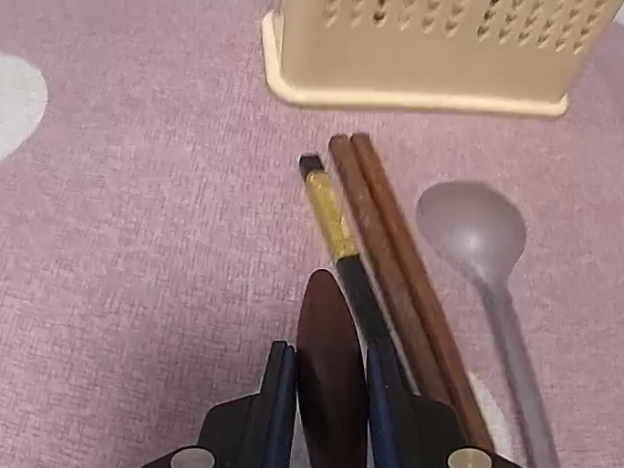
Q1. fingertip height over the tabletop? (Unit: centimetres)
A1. 1.6

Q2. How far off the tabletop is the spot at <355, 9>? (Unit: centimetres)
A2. 4.2

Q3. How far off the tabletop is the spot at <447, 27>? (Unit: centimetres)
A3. 3.7

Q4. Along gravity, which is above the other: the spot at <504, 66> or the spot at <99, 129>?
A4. spot at <504, 66>

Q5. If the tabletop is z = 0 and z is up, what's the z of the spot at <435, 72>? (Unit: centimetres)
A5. 1.7

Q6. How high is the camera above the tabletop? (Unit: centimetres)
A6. 13.9

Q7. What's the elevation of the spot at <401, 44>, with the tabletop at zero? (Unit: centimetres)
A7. 2.9

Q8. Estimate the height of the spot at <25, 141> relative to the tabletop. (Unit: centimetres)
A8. 0.0

